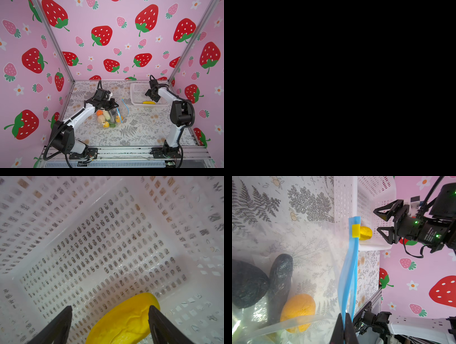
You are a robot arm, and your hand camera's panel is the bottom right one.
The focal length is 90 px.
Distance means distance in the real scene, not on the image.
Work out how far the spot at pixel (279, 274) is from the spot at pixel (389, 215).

approximately 317 mm

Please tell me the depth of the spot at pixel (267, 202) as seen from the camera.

approximately 177 mm

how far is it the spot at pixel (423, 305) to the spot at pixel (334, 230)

approximately 701 mm

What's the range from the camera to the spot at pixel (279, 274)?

approximately 184 mm

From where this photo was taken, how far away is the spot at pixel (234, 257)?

approximately 148 mm

